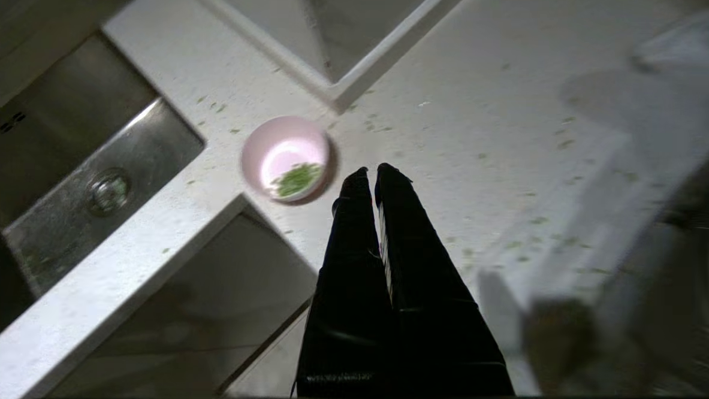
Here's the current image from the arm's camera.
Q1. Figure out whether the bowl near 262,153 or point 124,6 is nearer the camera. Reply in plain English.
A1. That would be the bowl near 262,153.

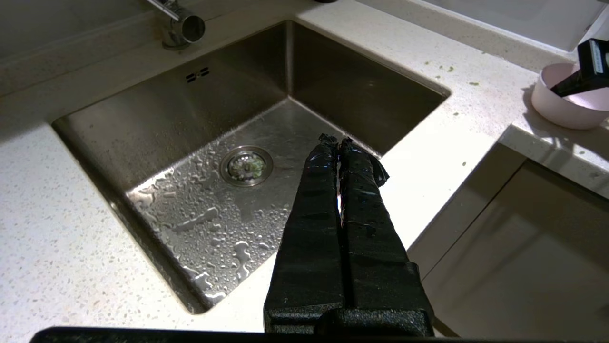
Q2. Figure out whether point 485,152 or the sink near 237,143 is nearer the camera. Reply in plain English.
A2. That would be point 485,152.

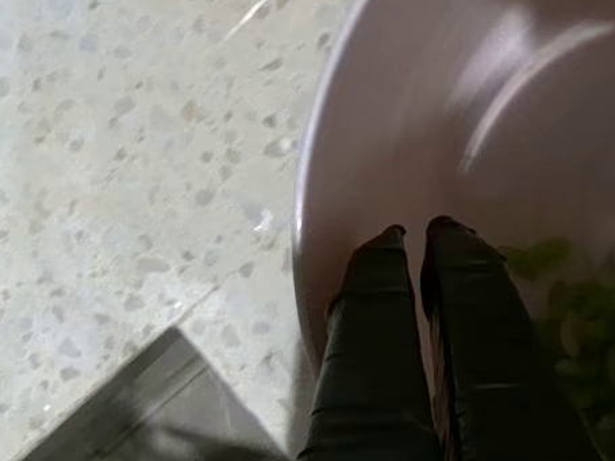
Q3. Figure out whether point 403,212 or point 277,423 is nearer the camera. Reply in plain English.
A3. That would be point 403,212.

